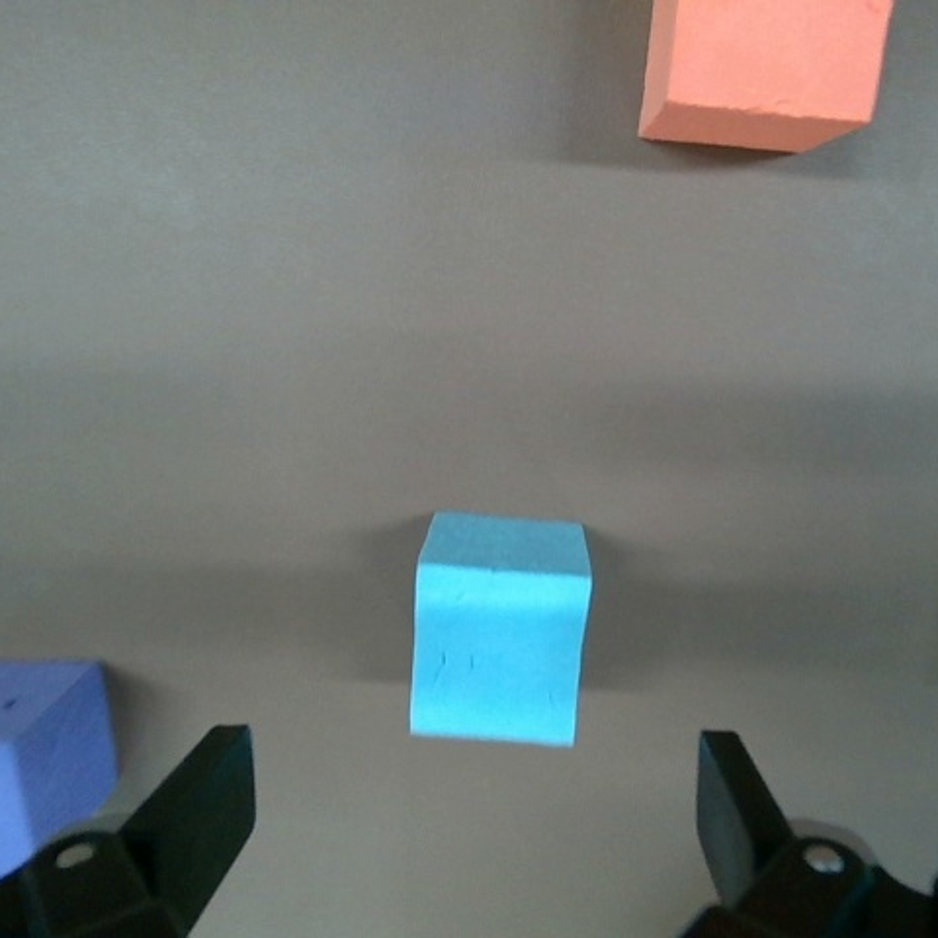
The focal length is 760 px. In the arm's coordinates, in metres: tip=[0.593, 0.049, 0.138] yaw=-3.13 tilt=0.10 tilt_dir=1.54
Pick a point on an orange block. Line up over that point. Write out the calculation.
Orange block: pixel (743, 73)
Spot straight below the gripper: (497, 597)
Error right in the picture ≈ 0.073 m
Error up in the picture ≈ 0.157 m
Picture right, in the arm's axes = (cos(yaw), sin(yaw)) = (cos(-3.13), sin(-3.13)) = (-1.000, -0.012)
Picture up, in the arm's axes = (-sin(yaw), cos(yaw)) = (0.012, -1.000)
Move = error right * picture right + error up * picture up = 0.073 * (-1.000, -0.012) + 0.157 * (0.012, -1.000) = (-0.071, -0.158) m
Goal = tip + move = (0.593, 0.049) + (-0.071, -0.158) = (0.522, -0.109) m
Length of the move = sqrt((-0.071)^2 + (-0.158)^2) = 0.173 m
Lined up already (within 0.02 m)? 0.173 >= 0.02, so no
